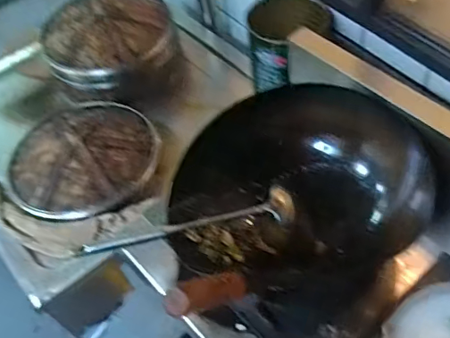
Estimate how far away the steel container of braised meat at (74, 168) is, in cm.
94.8
